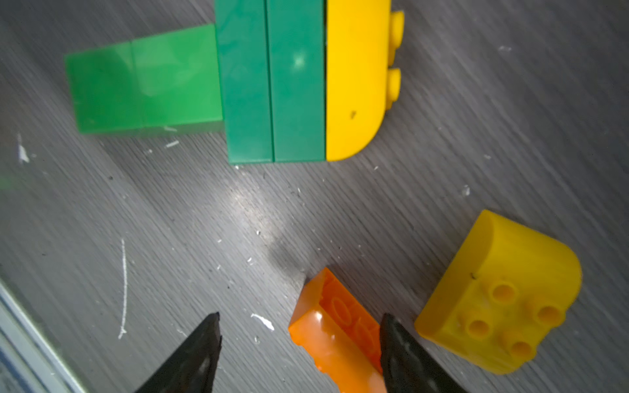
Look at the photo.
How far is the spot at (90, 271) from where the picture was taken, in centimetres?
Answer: 16.1 cm
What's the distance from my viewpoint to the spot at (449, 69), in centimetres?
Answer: 9.1 cm
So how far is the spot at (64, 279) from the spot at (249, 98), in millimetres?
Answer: 209 mm
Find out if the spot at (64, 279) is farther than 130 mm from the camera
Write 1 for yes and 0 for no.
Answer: 1
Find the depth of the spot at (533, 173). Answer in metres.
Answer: 0.091 m
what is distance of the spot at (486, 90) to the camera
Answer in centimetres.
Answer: 9.0 cm
